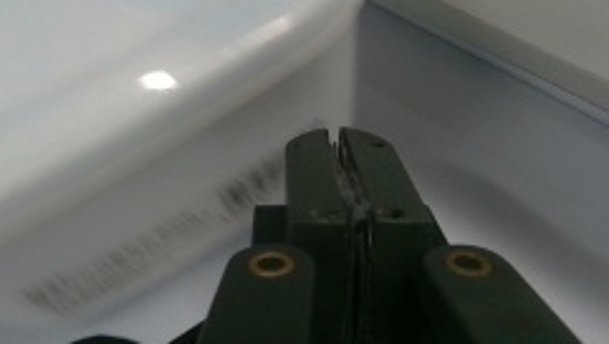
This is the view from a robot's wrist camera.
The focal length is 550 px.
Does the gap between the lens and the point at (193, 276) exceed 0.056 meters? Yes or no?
Yes
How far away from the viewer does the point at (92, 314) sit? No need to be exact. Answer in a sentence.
The camera sees the point at (92, 314) at a depth of 0.13 meters.
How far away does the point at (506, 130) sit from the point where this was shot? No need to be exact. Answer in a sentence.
The distance between the lens and the point at (506, 130) is 0.14 meters.
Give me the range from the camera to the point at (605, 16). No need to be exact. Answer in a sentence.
The camera is separated from the point at (605, 16) by 0.14 meters.
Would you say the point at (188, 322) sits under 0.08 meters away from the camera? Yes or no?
No
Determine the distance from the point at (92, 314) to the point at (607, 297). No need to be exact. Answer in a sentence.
Measured point to point, the point at (92, 314) and the point at (607, 297) are 0.12 meters apart.
